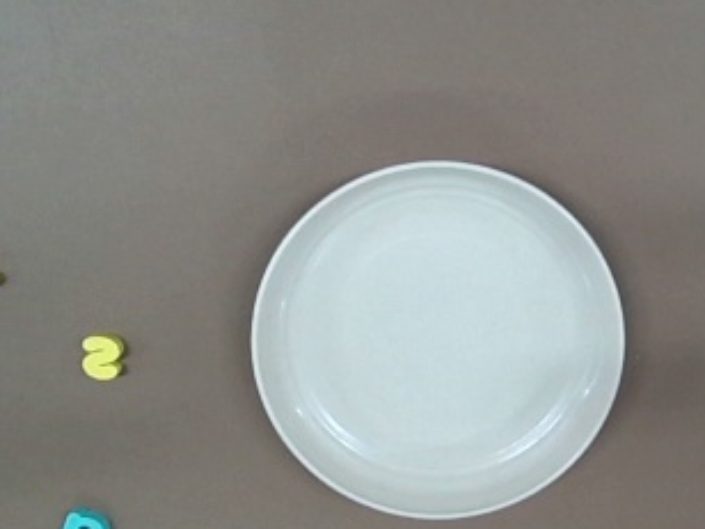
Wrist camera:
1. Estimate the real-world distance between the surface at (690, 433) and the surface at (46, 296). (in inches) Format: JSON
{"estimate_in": 14.5}
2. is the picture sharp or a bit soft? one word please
soft
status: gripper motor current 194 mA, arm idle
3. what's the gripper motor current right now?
the gripper motor current is 194 mA.
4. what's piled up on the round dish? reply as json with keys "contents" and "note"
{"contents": null, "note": "nothing is piled on the dish, it's empty"}
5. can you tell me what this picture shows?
a pale round plate sits on a brownish-grey surface, with a small yellow curvy piece to its left and part of a teal piece at the bottom edge.
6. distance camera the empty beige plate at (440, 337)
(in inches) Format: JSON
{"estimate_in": 19.2}
